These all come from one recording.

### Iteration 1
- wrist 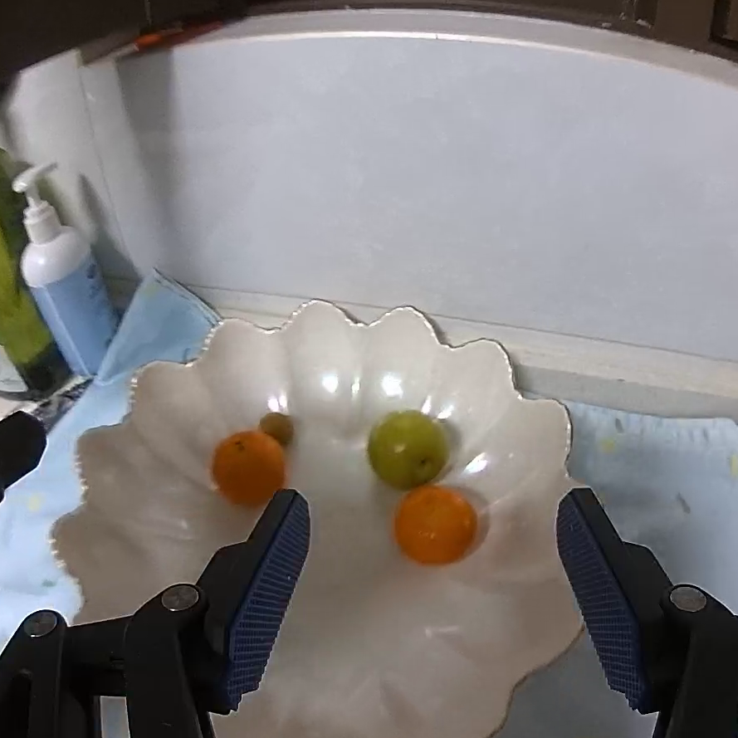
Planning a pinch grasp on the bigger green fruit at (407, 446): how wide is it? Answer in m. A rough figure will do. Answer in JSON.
{"value_m": 0.05}

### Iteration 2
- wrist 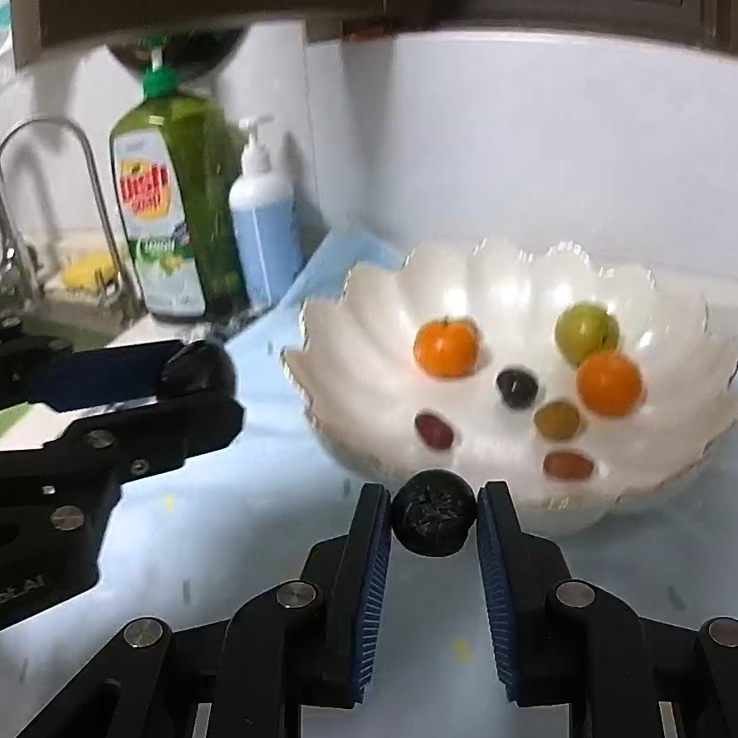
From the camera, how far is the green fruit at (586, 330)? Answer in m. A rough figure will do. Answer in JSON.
{"value_m": 0.36}
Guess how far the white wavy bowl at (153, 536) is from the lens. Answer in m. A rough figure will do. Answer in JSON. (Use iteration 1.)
{"value_m": 0.26}
